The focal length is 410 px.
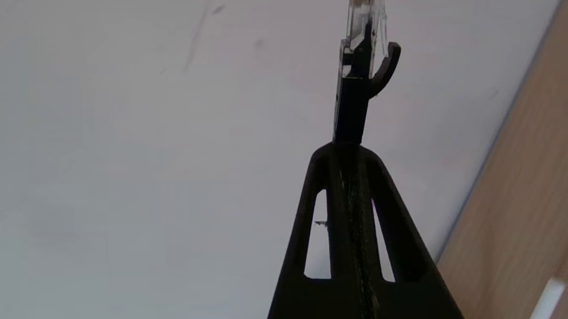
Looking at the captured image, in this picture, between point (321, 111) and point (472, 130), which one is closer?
point (321, 111)

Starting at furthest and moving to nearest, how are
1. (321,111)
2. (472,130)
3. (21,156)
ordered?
1. (472,130)
2. (321,111)
3. (21,156)

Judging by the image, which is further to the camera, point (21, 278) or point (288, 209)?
point (288, 209)

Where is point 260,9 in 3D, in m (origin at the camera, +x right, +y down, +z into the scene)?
(-0.022, -0.141, 0.393)

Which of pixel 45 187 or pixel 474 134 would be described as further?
pixel 474 134

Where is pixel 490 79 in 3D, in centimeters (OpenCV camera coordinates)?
(25.5, -10.0, 49.9)

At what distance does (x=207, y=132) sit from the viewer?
39.5 cm

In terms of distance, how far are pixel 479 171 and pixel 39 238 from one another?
490 mm

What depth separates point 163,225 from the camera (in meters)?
0.40

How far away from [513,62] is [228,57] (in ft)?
1.18

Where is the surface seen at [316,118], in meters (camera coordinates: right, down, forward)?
(0.033, -0.042, 0.429)

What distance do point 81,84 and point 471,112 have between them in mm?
423

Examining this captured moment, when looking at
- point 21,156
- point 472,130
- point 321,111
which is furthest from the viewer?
point 472,130

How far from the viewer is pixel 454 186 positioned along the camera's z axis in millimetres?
508

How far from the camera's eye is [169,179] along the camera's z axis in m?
0.39

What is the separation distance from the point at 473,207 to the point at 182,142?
0.36 meters

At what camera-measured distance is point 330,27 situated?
41.8cm

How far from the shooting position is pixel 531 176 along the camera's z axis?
45.4cm

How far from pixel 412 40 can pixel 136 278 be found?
37.8 centimetres

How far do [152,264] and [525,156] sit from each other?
17.00 inches

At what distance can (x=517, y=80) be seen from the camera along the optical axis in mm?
515

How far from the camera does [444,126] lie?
487mm

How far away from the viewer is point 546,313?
360 millimetres
